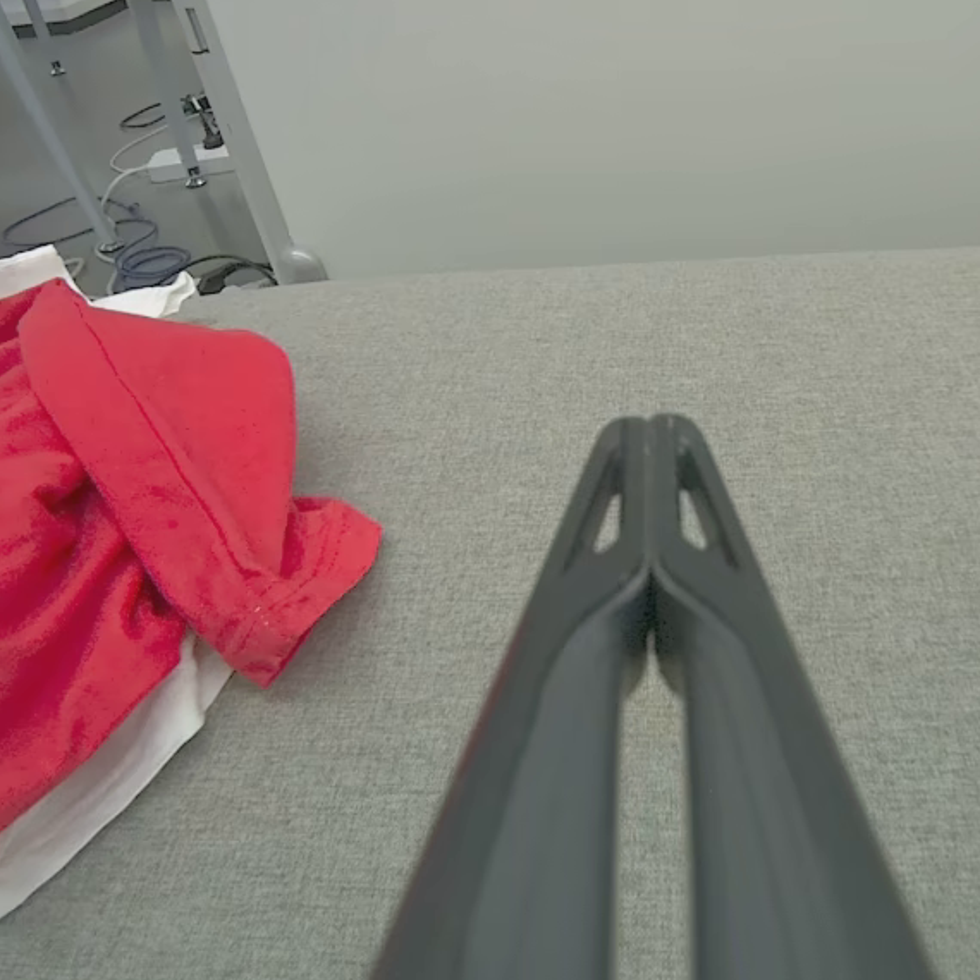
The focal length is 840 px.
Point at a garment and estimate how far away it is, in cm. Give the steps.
Location: (104, 540)
Edge pixels: (21, 885), (185, 326)
Size in the image = √((185 - 21)² + (885 - 326)²) = 583 px
True size ≈ 17.6 cm
Depth = focal length · true size / size in the image = 840 · 17.6 / 583 = 25.4 cm
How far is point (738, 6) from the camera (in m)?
0.583
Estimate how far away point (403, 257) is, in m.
0.755
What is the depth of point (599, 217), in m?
0.702
